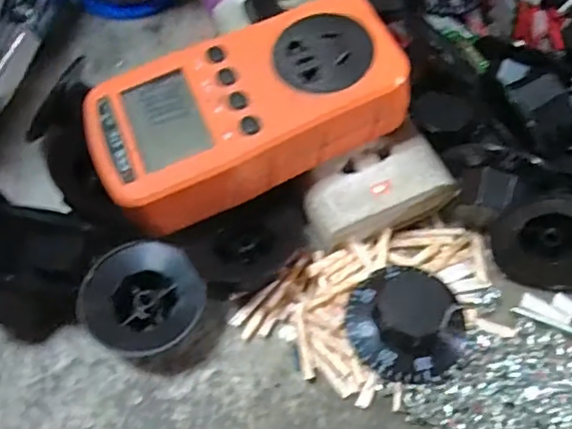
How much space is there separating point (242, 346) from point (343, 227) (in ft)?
0.215

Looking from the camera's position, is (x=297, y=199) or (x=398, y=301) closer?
(x=398, y=301)

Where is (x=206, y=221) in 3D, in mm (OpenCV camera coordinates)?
(-34, 3, 257)

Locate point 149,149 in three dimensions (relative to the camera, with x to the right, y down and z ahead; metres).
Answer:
(-0.054, -0.026, 0.241)

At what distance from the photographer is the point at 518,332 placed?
0.250 metres

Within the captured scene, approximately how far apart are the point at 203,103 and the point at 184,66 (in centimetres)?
2.2

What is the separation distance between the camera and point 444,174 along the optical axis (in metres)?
0.258

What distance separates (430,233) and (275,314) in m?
0.080

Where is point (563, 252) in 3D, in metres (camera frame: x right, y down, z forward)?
(0.117, 0.016, 0.250)

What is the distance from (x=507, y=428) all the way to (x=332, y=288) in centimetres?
8.7

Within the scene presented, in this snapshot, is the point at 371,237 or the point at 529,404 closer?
the point at 529,404

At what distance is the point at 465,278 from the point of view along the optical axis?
25.9 cm

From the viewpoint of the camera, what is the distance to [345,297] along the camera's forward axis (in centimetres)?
25.1

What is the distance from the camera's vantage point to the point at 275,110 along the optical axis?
0.239m

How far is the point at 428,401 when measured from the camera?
232mm

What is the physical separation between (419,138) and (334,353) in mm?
102

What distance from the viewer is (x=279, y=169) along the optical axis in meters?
0.248

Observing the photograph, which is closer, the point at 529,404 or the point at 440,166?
the point at 529,404

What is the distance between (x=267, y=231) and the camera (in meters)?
0.264

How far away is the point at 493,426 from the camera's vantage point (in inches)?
8.89
